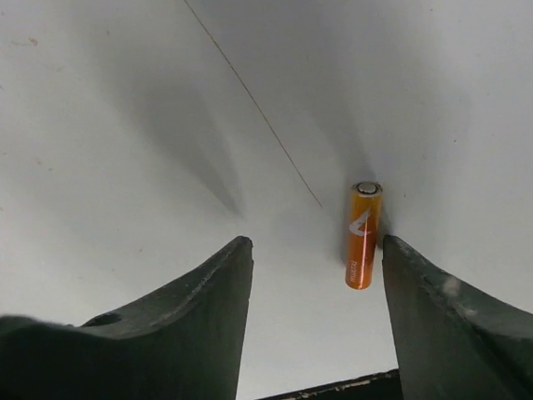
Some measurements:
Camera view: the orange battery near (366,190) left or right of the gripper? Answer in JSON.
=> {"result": "right"}
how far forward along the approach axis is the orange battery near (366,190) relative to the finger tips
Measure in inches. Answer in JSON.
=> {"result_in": 0.3}
